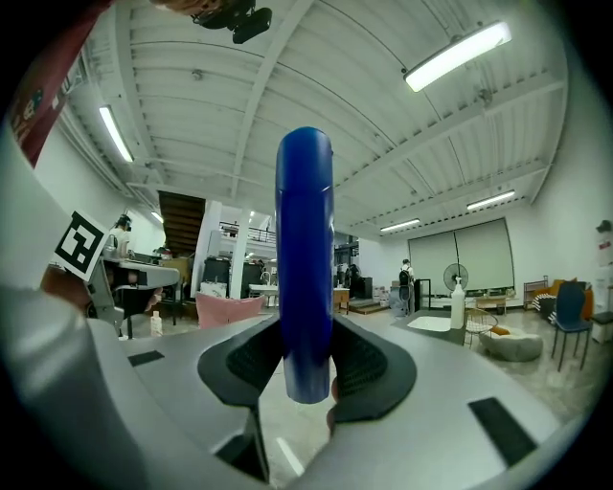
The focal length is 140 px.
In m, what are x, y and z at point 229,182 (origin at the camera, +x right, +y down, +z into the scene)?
(-1.735, -1.284, 2.790)

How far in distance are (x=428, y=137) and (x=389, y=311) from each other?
4.637 m

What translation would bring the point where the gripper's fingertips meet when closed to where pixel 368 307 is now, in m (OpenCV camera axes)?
(1.898, 2.080, 4.101)

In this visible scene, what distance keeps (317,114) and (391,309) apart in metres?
5.467

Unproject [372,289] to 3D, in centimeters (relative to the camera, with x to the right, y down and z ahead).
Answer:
(249.8, 192.2, 532.5)

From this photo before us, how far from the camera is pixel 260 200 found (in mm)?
3466

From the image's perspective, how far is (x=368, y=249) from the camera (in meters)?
5.809

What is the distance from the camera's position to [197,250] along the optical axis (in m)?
2.735

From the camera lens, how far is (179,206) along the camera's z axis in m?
3.066

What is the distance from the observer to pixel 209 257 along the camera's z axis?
9.450 feet

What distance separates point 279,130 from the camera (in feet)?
5.407

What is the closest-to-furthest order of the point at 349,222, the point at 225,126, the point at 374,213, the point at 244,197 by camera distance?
1. the point at 225,126
2. the point at 244,197
3. the point at 374,213
4. the point at 349,222

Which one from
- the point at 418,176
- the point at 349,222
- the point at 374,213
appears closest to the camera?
the point at 418,176

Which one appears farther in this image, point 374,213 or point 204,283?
point 374,213

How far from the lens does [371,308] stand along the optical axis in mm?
4137

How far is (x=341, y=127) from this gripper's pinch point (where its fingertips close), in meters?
2.144

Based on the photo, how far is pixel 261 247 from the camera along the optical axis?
6.869 meters

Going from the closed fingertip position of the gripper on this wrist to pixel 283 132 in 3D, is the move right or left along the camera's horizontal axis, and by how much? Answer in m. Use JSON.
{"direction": "left", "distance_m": 0.335}

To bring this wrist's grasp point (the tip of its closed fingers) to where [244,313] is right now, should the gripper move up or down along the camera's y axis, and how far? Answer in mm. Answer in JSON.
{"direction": "down", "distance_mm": 618}

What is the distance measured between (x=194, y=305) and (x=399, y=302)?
5613 millimetres

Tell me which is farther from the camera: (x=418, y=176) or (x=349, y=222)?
(x=349, y=222)

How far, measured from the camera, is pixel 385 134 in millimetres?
1541

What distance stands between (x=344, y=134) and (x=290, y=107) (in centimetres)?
77.5

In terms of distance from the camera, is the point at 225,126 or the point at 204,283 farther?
the point at 204,283

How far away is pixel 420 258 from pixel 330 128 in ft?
16.025

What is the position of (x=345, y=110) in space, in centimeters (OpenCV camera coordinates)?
(42.1, -152.8, 132.1)

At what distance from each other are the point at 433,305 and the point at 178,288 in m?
6.505
